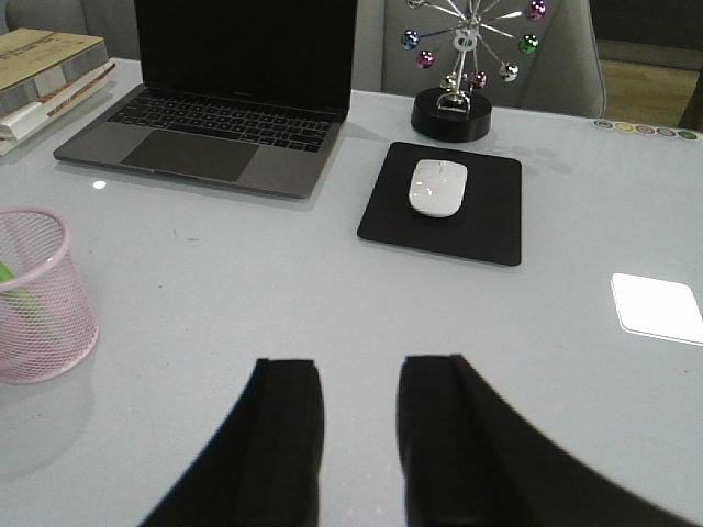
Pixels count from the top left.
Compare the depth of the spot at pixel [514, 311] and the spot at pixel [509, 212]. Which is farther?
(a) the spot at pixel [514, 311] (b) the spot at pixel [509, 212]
b
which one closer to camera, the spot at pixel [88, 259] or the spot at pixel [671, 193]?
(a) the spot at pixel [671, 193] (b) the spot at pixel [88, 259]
b
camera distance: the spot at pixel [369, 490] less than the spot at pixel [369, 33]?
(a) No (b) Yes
b
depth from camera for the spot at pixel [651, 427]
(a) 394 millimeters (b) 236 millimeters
a
